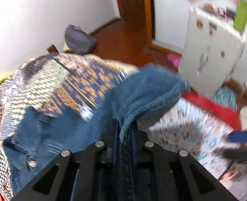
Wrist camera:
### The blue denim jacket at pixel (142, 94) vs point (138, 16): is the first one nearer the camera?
yes

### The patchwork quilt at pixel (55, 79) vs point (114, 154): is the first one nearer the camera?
no

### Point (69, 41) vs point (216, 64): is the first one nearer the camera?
no

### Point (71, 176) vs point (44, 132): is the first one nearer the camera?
yes

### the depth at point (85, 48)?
About 118.9 cm from the camera.

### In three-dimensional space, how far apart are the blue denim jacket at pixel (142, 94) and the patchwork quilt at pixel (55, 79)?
Close to 29.8 cm.

